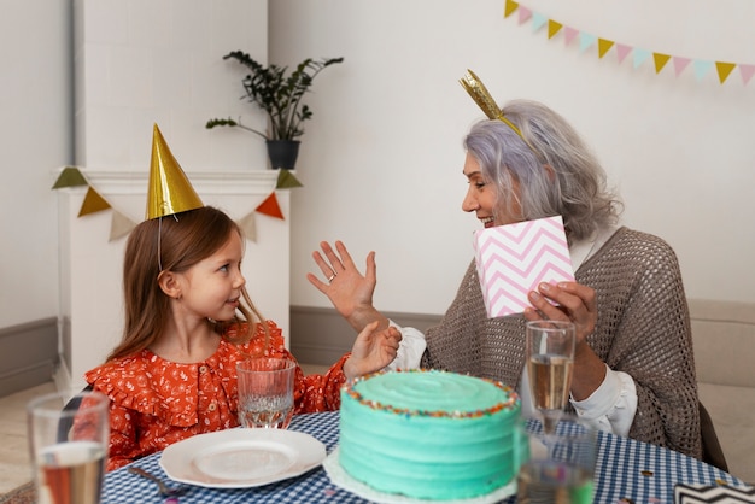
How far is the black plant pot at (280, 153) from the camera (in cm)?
397.9
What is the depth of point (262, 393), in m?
1.243
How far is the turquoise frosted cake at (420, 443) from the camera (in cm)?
94.5
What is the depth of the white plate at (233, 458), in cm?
114.0
